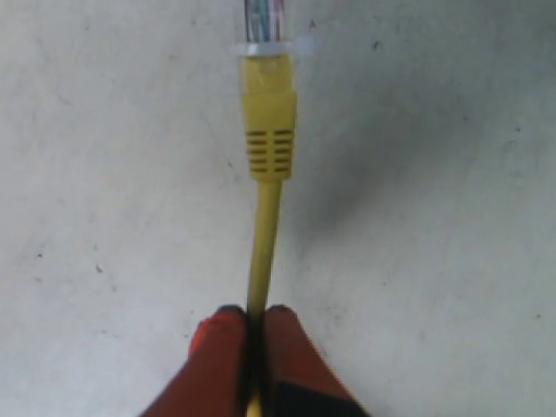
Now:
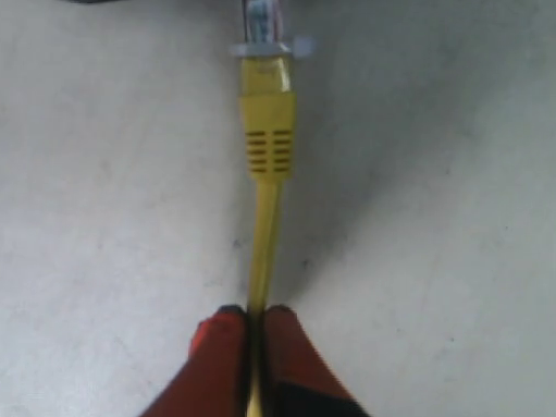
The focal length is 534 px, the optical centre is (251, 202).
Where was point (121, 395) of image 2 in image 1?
[203, 176]
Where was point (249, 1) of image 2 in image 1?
moved
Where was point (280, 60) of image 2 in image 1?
moved
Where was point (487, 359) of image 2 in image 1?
[555, 153]
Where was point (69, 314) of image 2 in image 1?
[163, 89]
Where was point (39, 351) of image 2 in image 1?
[135, 125]
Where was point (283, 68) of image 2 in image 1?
moved
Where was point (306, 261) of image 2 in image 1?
[376, 43]
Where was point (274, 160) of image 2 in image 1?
moved
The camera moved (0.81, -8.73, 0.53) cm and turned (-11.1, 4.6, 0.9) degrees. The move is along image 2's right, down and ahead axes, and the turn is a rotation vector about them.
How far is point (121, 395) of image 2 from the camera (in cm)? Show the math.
Match in image 1: (203, 176)
Lens distortion: small
Corrected for the turn = (203, 176) rotated by (11.1, -4.6, -0.9) degrees = (156, 70)
Parallax in y = 70 − 395 = -325 px
Pixels from centre = 70 − 202 = -132 px
Depth = (focal length × move down − pixels from centre × move ahead) / parallax = (534 × (-8.73) − (-132) × 0.53) / (-325) = (-4661.82 − (-69.96)) / (-325) = -4591.86 / (-325) = 14.1 cm
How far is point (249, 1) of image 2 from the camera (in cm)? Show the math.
Match in image 1: it moved, so can't triangulate
Depth ≈ 10.1 cm
